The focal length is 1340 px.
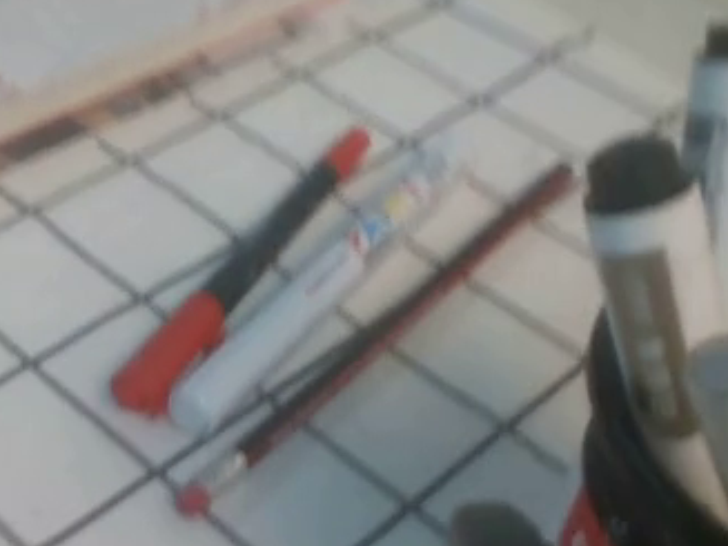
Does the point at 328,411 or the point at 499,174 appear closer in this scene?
the point at 328,411

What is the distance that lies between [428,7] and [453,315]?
171 mm

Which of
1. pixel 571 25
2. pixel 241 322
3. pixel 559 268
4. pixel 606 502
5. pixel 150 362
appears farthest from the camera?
pixel 571 25

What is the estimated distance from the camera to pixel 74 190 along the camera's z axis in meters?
0.40

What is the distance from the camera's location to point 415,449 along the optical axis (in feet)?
1.12

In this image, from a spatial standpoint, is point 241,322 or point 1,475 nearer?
point 1,475

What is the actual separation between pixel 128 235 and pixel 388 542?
0.13 meters

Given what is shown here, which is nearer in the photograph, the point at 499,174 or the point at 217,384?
the point at 217,384

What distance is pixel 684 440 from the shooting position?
8.48 inches

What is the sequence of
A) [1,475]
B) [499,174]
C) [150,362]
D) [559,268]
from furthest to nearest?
[499,174] → [559,268] → [150,362] → [1,475]

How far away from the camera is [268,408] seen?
0.34 m

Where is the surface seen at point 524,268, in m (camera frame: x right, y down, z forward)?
(0.047, -0.001, 0.405)

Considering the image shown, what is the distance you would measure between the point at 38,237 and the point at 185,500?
0.11 meters

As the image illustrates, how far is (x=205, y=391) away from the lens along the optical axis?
1.070 feet

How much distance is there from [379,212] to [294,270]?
30 millimetres

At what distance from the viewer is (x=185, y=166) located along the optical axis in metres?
0.41

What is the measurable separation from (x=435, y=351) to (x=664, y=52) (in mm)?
180

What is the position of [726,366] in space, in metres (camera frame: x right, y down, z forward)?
(0.048, 0.013, 0.188)

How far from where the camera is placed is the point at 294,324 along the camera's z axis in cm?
35.6

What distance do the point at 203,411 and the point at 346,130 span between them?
0.486ft

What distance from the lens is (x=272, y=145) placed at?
43.0 centimetres

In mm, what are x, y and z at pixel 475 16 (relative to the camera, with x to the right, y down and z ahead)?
(40, -95, 513)

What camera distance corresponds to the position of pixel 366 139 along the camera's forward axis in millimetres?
430
